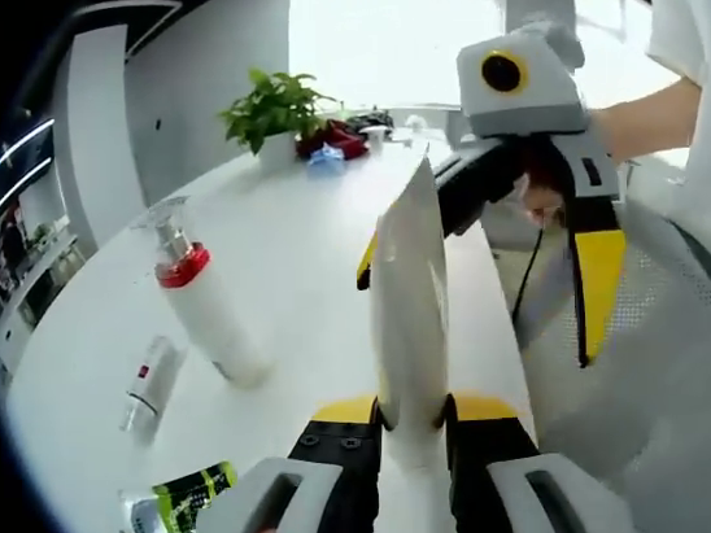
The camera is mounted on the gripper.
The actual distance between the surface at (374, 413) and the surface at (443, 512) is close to 5 in.
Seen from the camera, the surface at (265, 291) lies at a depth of 13 in.
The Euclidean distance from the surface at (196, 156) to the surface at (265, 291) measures 108 in.
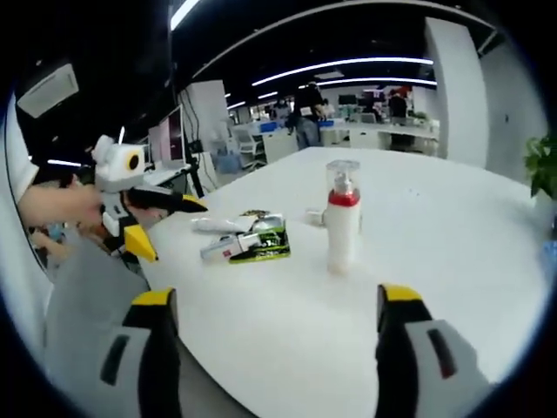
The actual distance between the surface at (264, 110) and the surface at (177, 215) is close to 204 in.
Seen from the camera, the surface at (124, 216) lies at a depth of 6 in.
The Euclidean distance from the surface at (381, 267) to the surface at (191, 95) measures 197 in.
